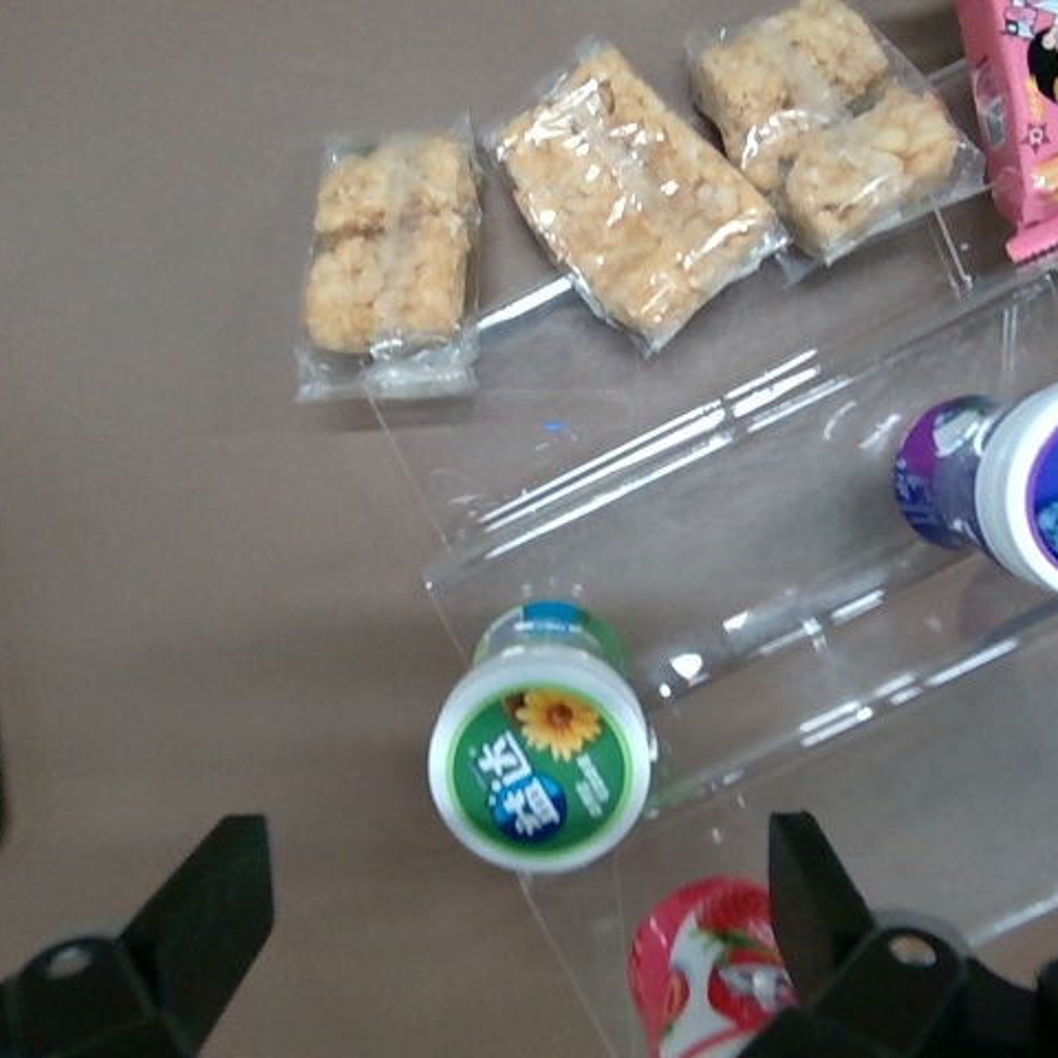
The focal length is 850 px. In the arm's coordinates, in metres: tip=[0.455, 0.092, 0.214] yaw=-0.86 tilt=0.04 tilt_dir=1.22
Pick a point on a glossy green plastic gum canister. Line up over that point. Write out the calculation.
Glossy green plastic gum canister: pixel (541, 761)
Going straight down, the gripper lands at: (545, 732)
Error right in the image ≈ -0.001 m
Error up in the image ≈ -0.007 m
Image right, in the arm's axes = (cos(yaw), sin(yaw)) = (cos(-0.86), sin(-0.86)) = (0.652, -0.758)
Image up, in the arm's axes = (-sin(yaw), cos(yaw)) = (0.758, 0.652)
Move = error right × image right + error up × image up = -0.001 × (0.652, -0.758) + (-0.007) × (0.758, 0.652) = (-0.006, -0.004) m
New position = tip + move = (0.455, 0.092) + (-0.006, -0.004) = (0.449, 0.088) m
Distance to move = √((-0.006)² + (-0.004)²) = 0.007 m
Lined up to begin with (within 0.02 m)? 0.007 < 0.02, so yes
